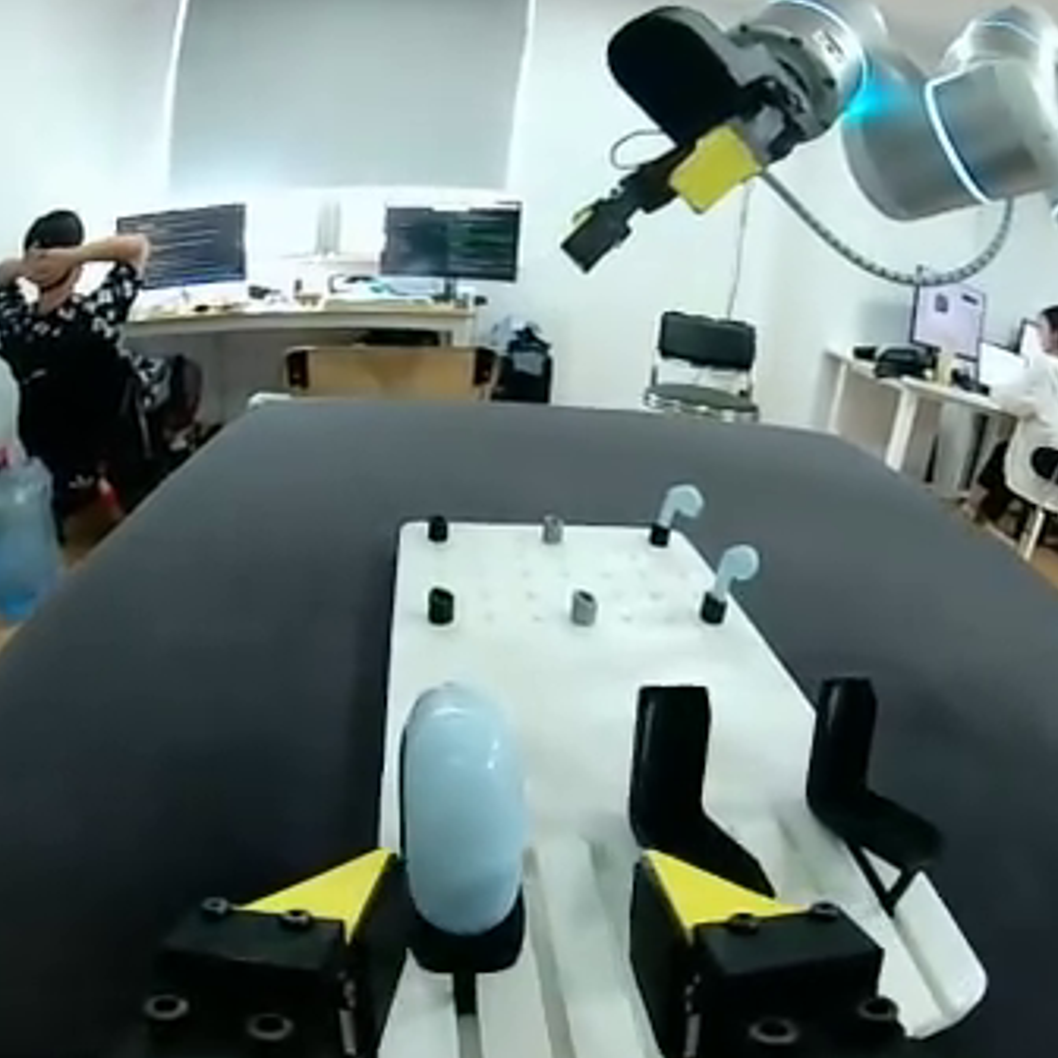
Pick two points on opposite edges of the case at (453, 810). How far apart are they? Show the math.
Actual size ~ 2.5 cm
Edges: (398, 810), (524, 810)
Apparent size = 524 - 398 = 126 px
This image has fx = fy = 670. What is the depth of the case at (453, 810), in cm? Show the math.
Distance from the camera = focal length * actual size / apparent size = 670 * 2.5 / 126 = 13.3 cm
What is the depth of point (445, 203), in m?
2.32
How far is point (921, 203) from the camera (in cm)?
34.3
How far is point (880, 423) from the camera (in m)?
2.64
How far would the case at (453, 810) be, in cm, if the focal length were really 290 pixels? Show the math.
Distance from the camera = focal length * actual size / apparent size = 290 * 2.5 / 126 = 5.8 cm
